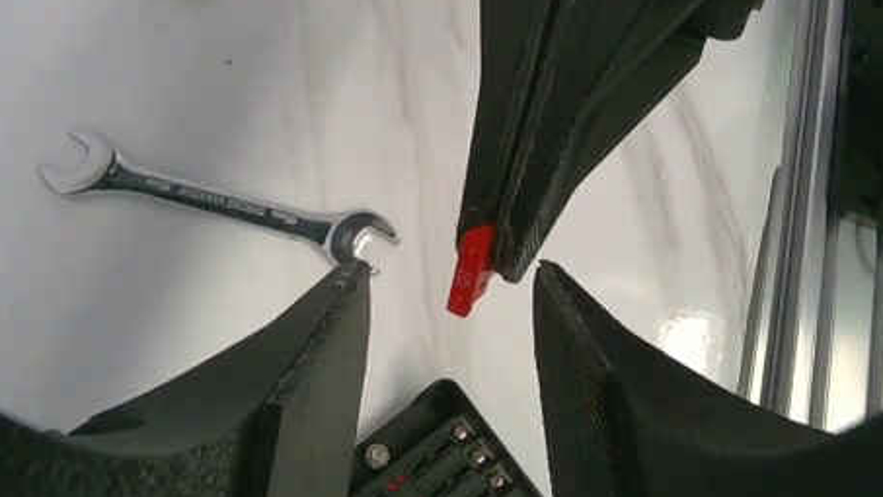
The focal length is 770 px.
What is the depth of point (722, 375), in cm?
37.1
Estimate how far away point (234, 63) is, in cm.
40.4
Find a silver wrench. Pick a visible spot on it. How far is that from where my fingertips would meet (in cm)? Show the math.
Where the fingertips would meet: at (417, 274), depth: about 15.0 cm
Silver wrench: at (217, 205), depth: about 36.8 cm
Forward = object depth - fingertip depth = 36.8 - 15.0 = 21.8 cm
Right of the fingertips: about -10.6 cm
Down from the fingertips: about -0.7 cm
Total distance = sqrt(forward^2 + right^2 + down^2) = sqrt(21.8^2 + (-10.6)^2 + (-0.7)^2) = 24.3 cm
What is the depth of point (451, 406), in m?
0.328
